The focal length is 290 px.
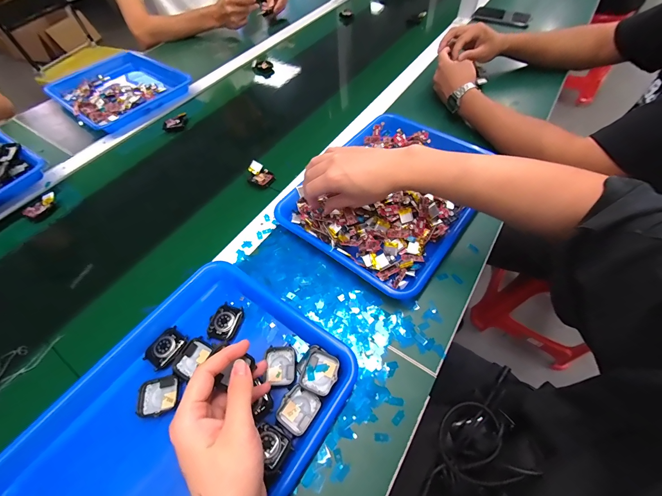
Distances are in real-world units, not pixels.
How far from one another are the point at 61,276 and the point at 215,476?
3.350 feet

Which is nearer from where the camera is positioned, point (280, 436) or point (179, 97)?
point (280, 436)

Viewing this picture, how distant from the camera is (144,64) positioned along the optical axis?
2.556ft

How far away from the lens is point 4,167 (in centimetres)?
50.0

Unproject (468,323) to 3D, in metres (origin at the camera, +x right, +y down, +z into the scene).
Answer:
(0.515, 0.285, 1.074)

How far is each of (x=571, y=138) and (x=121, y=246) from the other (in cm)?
120.3

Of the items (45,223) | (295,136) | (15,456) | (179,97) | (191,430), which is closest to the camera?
(191,430)

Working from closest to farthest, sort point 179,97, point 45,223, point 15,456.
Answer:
point 15,456 → point 45,223 → point 179,97

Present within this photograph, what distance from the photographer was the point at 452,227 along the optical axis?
42.2cm

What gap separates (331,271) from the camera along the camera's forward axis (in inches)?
16.21

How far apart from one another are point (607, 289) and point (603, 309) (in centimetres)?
2.1

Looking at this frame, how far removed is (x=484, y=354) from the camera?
3.422 feet

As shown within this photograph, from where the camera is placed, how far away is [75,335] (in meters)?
0.488

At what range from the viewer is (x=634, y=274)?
243 mm

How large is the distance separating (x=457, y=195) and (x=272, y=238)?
26.9 centimetres

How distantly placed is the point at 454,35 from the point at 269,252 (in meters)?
0.615

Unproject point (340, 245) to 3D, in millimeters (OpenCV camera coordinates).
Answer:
(14, -3, 410)

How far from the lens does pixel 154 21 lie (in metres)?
0.835

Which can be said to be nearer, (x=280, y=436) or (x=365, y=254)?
(x=280, y=436)

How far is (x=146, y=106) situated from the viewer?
0.643m

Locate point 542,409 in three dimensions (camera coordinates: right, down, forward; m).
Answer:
(0.250, 0.191, 0.338)

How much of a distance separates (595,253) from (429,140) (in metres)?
0.334

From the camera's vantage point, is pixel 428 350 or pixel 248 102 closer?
pixel 428 350
